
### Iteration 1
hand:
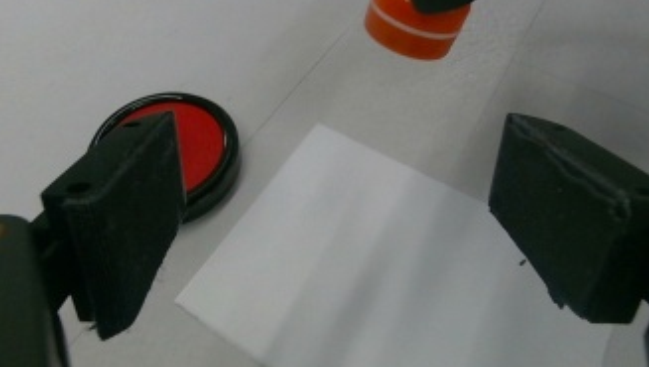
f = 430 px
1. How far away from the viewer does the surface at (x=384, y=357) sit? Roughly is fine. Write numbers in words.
one hundred fifty-seven millimetres
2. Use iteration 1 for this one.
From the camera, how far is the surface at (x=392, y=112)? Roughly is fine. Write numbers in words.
two hundred twenty-one millimetres
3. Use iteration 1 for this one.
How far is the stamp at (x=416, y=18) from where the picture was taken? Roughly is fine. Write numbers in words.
one hundred seven millimetres

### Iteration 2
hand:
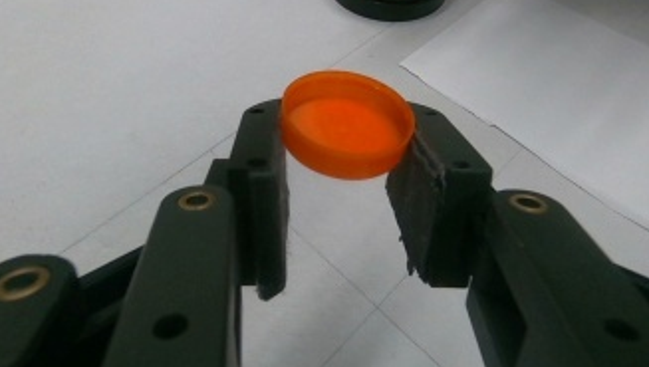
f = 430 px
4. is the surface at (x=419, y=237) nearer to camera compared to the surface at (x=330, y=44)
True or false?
true
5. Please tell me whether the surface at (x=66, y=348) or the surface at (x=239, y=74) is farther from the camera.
the surface at (x=239, y=74)

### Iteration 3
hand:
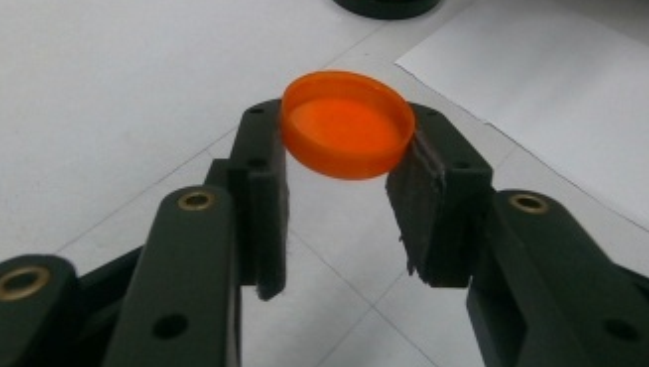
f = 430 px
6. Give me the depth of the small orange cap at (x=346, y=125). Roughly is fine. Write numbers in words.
one hundred seven millimetres
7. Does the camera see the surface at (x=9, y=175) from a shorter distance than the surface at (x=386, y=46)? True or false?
true
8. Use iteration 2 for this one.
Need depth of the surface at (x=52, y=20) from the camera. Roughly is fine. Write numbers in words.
two hundred fifteen millimetres
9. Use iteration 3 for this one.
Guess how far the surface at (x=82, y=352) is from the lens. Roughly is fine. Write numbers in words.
sixty-two millimetres

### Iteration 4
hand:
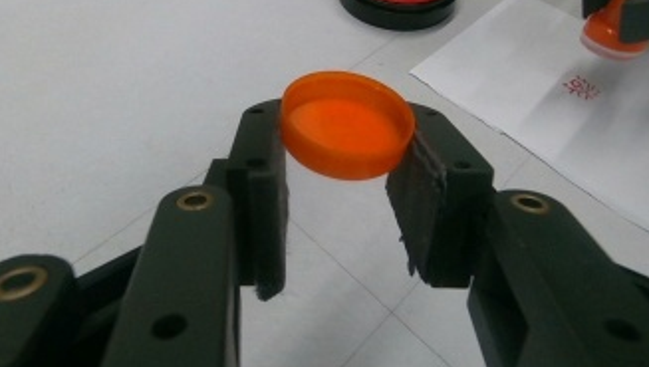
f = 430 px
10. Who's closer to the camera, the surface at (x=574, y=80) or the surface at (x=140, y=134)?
the surface at (x=140, y=134)
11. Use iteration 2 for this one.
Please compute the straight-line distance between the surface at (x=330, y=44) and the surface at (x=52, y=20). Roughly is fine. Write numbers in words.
one hundred forty-five millimetres
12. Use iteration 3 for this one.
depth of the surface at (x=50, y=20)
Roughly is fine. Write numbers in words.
two hundred thirteen millimetres
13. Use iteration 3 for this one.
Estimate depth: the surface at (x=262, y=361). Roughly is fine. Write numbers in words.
one hundred thirty-two millimetres
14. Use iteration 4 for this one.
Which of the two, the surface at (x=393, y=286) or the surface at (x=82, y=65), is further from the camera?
the surface at (x=82, y=65)
